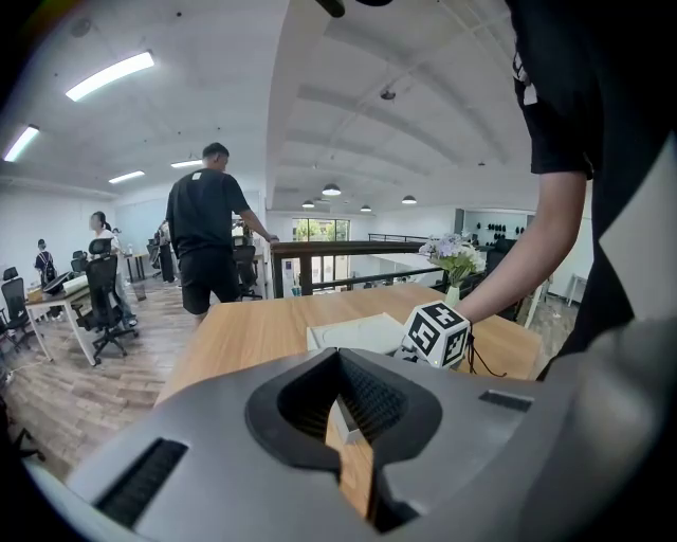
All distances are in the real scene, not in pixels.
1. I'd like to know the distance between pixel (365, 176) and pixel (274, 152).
3.88 meters.
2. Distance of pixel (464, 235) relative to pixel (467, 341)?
0.47 meters.
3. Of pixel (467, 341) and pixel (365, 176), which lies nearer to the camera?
Pixel (467, 341).
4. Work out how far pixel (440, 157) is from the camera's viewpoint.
3.82 meters.
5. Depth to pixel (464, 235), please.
0.51 meters.
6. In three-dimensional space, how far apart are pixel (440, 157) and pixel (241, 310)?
6.02 meters.
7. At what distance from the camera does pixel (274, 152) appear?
1.82 meters.
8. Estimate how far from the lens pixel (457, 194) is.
4.70 meters.
